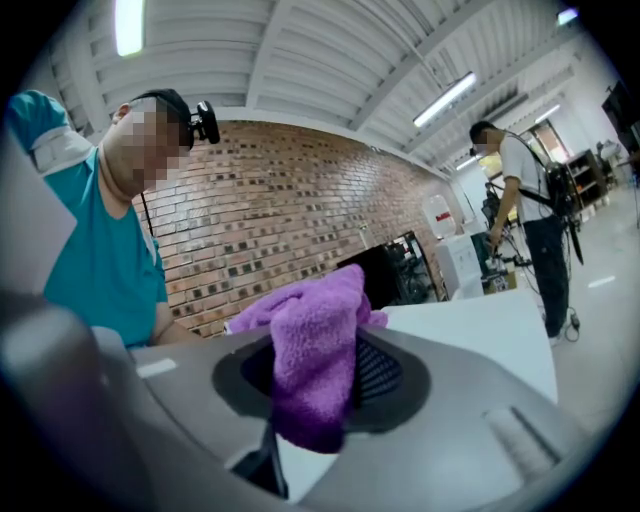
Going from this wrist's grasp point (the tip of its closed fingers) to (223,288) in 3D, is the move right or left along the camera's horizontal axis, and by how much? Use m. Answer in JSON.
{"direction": "left", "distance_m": 0.483}

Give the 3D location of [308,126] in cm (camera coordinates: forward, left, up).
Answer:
(135.8, 14.8, 132.0)

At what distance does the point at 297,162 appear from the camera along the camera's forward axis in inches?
44.11

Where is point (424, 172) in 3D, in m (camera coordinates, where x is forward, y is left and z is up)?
(2.861, -2.349, 1.763)

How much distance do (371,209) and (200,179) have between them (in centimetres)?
138.1

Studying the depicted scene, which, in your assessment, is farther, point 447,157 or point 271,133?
point 447,157

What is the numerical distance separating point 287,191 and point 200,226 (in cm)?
59.2

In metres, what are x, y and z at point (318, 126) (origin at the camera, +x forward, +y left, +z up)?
(1.442, 0.043, 1.398)

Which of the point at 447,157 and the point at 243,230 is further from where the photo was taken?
the point at 447,157

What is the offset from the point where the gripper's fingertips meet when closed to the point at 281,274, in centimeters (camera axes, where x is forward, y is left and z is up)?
(71.3, 22.1, -8.9)

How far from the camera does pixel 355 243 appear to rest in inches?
45.06

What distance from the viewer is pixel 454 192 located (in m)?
3.99

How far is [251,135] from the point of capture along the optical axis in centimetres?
99.4

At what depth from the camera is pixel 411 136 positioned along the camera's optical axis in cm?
244.5

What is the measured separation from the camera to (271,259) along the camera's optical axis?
0.82m

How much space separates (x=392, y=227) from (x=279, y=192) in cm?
113.7

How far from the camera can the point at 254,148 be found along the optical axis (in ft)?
3.19

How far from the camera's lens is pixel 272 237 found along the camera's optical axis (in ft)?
2.81

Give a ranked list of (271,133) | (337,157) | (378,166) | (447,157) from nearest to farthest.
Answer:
(271,133), (337,157), (378,166), (447,157)

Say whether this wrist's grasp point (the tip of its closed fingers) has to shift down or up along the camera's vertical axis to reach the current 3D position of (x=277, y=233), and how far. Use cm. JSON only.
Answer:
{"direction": "up", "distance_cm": 14.7}

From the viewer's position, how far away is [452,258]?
3.628 ft

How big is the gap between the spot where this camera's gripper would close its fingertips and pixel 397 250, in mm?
704

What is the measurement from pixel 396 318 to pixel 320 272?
523 millimetres

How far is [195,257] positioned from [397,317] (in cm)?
97.2

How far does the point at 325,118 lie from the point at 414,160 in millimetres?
2272

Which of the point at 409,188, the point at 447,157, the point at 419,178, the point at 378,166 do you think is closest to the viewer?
the point at 378,166

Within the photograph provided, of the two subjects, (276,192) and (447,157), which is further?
(447,157)
